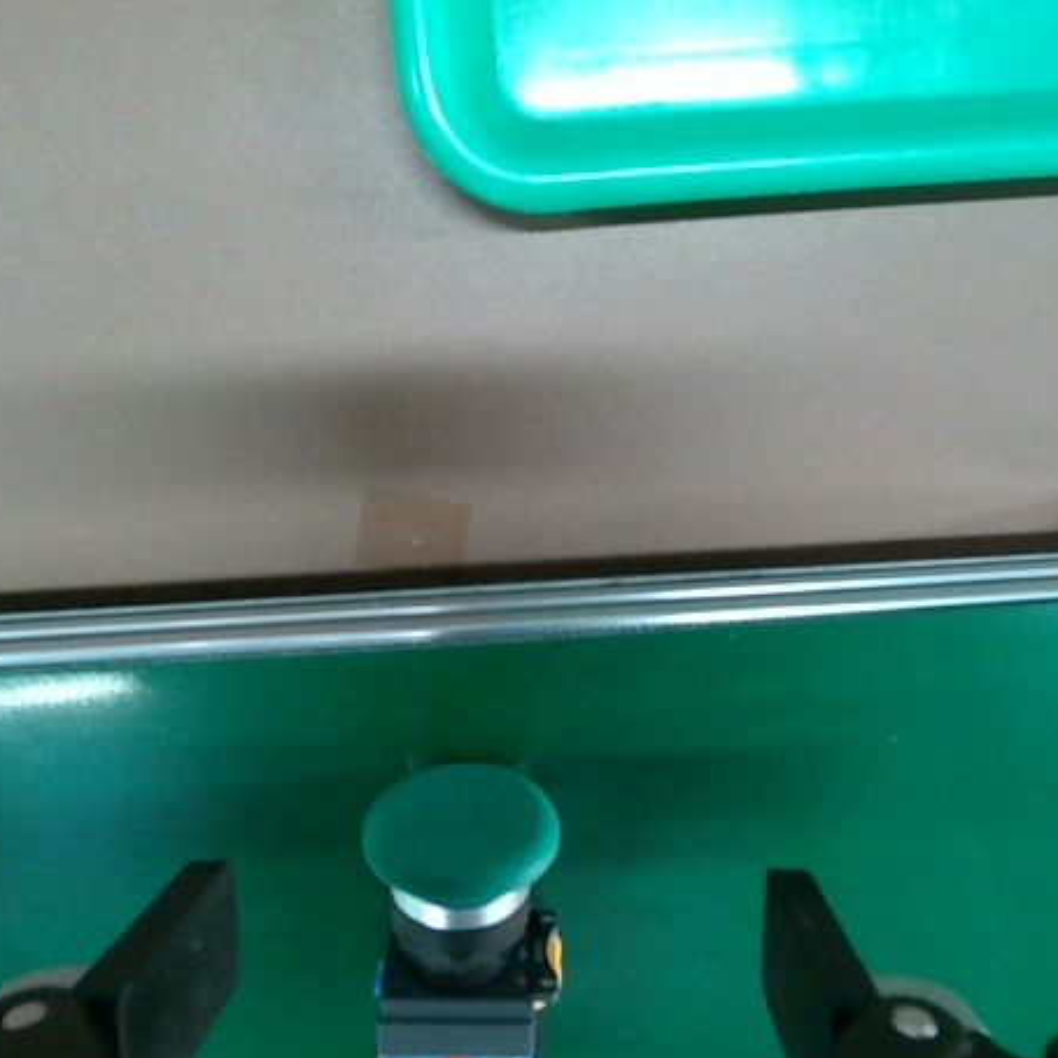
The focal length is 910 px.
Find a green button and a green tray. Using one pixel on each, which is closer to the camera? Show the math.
Green button: at (460, 837), depth ~ 18.5 cm
Green tray: at (558, 103), depth ~ 21.7 cm
Depths: 18.5 < 21.7
Closer to the camera: green button
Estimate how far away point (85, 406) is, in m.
0.236
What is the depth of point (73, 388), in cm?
23.5
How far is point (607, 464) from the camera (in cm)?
24.7
